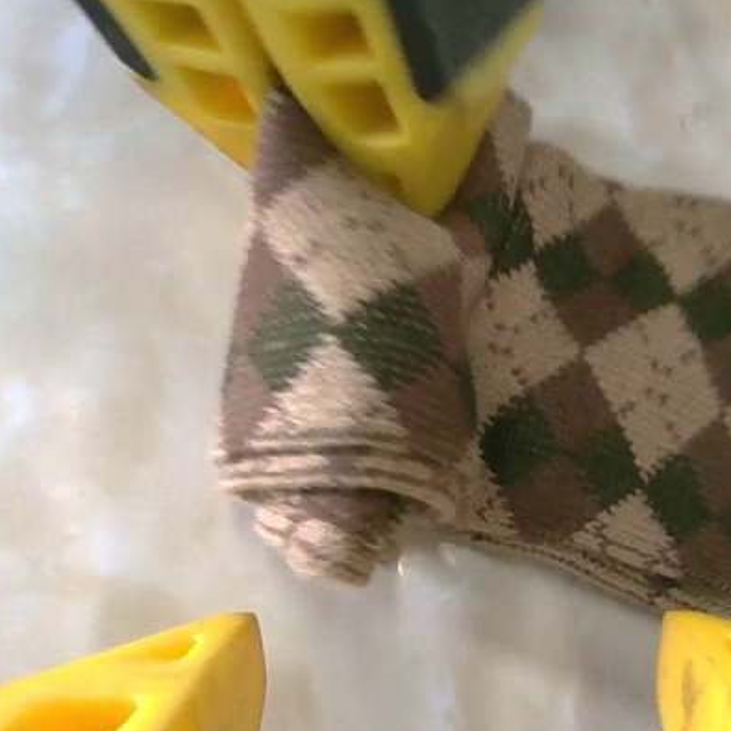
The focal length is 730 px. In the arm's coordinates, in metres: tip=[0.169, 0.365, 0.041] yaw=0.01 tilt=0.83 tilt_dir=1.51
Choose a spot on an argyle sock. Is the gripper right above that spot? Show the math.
Argyle sock: at (633, 387)
Spot straight below the gripper: (445, 655)
Offset right in the image ≈ 0.033 m
Offset up in the image ≈ 0.045 m
Image right, in the arm's axes = (cos(yaw), sin(yaw)) = (cos(0.01), sin(0.01)) = (1.000, 0.010)
Image up, in the arm's axes = (-sin(yaw), cos(yaw)) = (-0.010, 1.000)
Move = offset right × image right + offset up × image up = 0.033 × (1.000, 0.010) + 0.045 × (-0.010, 1.000) = (0.033, 0.045) m
New position = tip + move = (0.169, 0.365) + (0.033, 0.045) = (0.202, 0.410) m
Distance to move = √(0.033² + 0.045²) = 0.056 m
Lined up (within 0.02 m)? 0.056 ≥ 0.02, so no
